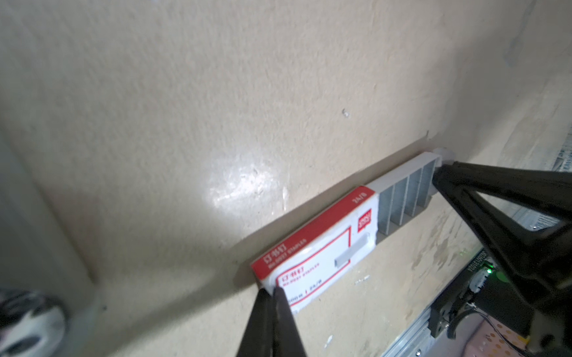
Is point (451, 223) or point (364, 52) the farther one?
point (451, 223)

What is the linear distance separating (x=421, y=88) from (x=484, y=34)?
6.2 cm

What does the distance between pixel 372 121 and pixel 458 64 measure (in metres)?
0.074

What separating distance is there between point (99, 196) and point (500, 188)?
18.4 centimetres

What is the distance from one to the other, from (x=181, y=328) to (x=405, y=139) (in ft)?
0.472

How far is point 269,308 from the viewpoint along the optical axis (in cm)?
7.9

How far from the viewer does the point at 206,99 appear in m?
0.065

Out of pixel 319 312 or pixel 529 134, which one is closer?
pixel 319 312

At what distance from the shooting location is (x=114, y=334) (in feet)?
0.244

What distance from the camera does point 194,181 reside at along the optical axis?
72 millimetres

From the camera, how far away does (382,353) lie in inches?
9.71

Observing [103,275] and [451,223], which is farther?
[451,223]

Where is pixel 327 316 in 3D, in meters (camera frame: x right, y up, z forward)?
(0.027, -0.087, 0.153)

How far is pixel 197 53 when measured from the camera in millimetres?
60

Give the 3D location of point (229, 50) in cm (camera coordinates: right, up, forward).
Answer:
(-1.7, 3.6, 6.4)

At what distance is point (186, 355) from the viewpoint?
0.315ft

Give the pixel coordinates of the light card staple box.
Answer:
(312, 256)

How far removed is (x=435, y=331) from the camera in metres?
0.314
